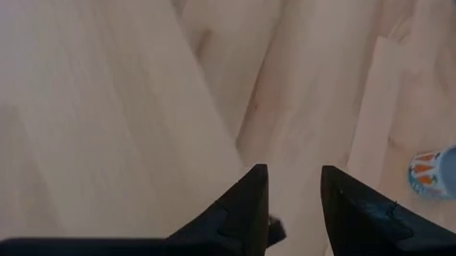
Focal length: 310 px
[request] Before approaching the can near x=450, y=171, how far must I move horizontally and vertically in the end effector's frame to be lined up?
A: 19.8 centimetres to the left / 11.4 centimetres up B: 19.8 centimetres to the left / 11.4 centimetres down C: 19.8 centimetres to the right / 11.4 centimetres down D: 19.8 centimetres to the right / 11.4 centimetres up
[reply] C
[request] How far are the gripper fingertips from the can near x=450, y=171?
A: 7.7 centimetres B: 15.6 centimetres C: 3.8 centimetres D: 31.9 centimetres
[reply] D
